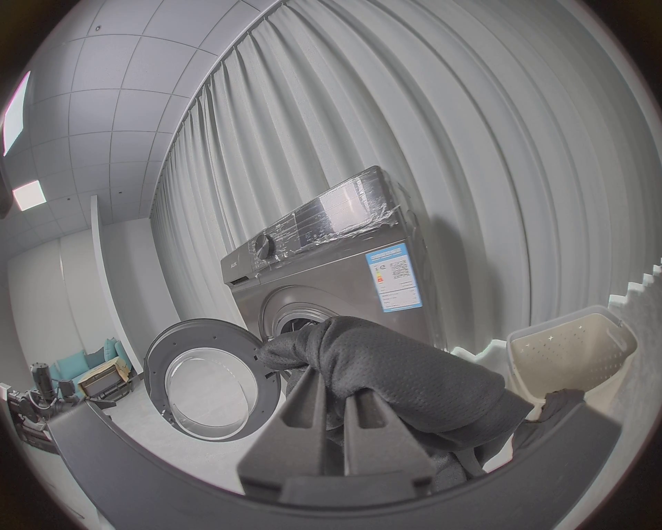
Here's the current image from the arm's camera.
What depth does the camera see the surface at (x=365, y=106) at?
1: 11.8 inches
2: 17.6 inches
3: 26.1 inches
3
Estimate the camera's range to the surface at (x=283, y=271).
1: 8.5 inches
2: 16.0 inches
2
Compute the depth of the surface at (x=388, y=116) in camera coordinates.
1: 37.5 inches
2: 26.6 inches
2
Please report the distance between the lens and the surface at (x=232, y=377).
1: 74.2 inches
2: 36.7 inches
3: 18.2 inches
3
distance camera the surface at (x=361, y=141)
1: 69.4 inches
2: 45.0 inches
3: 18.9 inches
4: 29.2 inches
4
